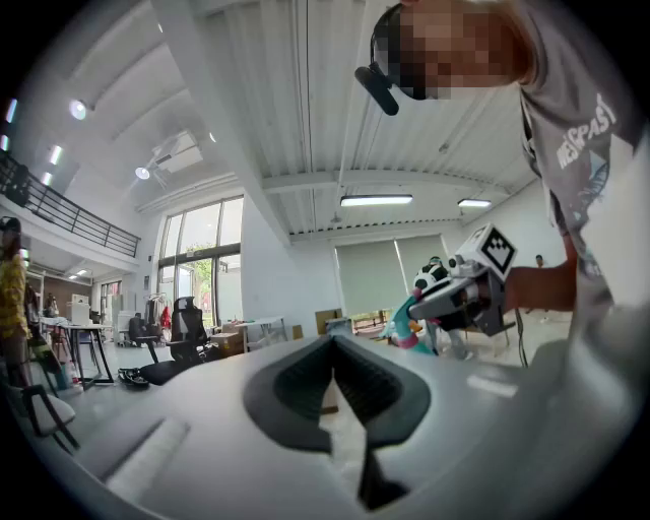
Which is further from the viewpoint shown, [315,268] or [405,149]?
[315,268]

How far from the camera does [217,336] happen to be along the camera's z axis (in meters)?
2.437

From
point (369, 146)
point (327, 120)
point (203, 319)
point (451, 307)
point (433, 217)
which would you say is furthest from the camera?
point (433, 217)

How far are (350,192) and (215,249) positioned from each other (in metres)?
3.958

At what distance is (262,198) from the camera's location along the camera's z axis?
74.63 inches

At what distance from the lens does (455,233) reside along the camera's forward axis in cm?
447.7

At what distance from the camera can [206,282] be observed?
379.0 centimetres

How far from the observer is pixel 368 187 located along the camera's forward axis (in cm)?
239.7

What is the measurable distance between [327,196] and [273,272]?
85.90 inches

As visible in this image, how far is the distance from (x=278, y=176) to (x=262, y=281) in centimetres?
249.4

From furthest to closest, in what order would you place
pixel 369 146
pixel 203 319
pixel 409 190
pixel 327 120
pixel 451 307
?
1. pixel 203 319
2. pixel 409 190
3. pixel 369 146
4. pixel 327 120
5. pixel 451 307

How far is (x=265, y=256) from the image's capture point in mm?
3645

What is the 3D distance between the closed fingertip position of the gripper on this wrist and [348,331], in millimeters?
3092

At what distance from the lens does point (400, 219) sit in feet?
12.977

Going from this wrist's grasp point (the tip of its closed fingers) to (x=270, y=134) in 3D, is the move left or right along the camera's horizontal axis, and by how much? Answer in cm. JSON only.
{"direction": "left", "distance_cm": 61.5}

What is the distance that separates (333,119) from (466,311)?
6.055 ft

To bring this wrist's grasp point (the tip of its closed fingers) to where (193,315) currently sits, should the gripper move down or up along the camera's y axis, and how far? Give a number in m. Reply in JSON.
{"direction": "down", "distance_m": 0.547}

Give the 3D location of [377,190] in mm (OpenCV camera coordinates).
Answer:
(859, -1233, 2520)

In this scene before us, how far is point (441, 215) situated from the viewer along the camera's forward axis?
3968 millimetres

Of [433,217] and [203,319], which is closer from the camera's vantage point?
[203,319]

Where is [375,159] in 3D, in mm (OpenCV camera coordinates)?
(630, -1359, 1825)

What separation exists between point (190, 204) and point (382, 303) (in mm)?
6747

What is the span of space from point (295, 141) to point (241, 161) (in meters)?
0.627

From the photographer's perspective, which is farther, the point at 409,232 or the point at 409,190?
the point at 409,232

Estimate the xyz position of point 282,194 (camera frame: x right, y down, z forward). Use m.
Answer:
(-0.731, -1.041, 2.278)

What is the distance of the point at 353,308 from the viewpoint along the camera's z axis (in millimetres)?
3633

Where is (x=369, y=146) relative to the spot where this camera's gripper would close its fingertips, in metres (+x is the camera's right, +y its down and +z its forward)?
(0.482, -1.431, 1.479)
